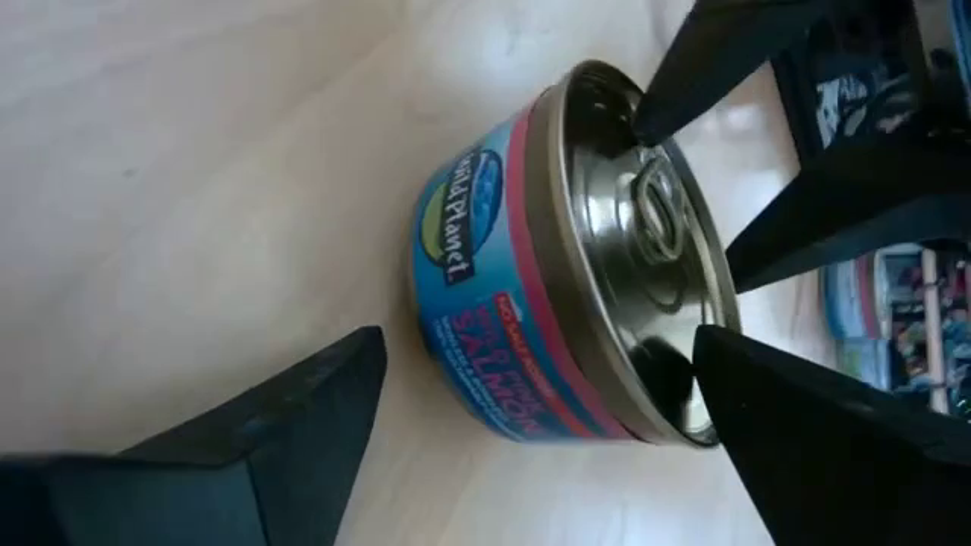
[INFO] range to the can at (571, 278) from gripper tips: 0.031 m
